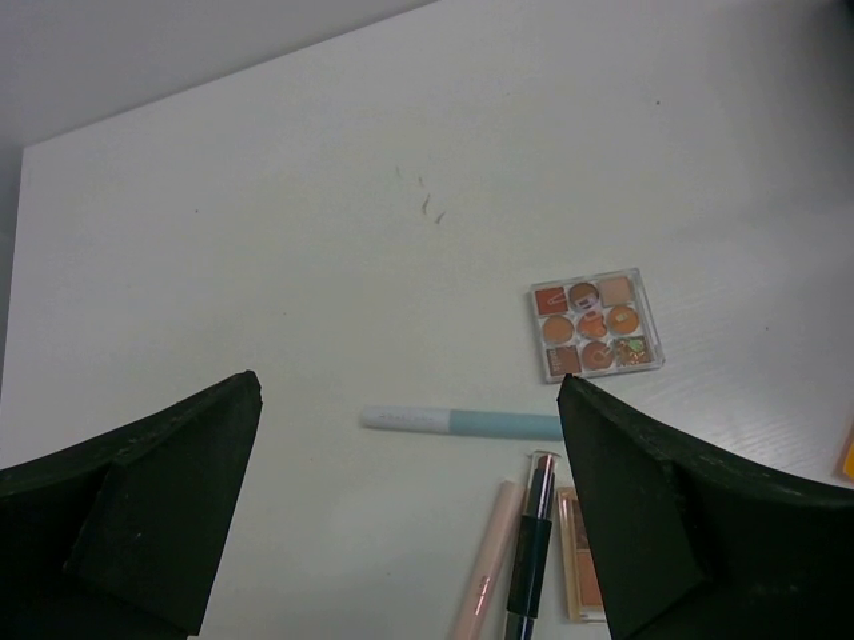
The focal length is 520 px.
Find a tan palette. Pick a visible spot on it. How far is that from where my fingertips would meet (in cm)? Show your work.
Where the fingertips would meet: at (408, 385), depth ≈ 14.9 cm
Tan palette: at (594, 319), depth ≈ 32.9 cm
Ahead = object depth - fingertip depth = 32.9 - 14.9 = 18.0 cm
Right of the fingertips ≈ 10.9 cm
Down from the fingertips ≈ -1.9 cm
Distance = sqrt(ahead^2 + right^2 + down^2) = sqrt(18.0^2 + 10.9^2 + (-1.9)^2) = 21.1 cm
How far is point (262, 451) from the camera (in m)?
0.337
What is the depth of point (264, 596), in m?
0.302
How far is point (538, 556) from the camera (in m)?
0.278
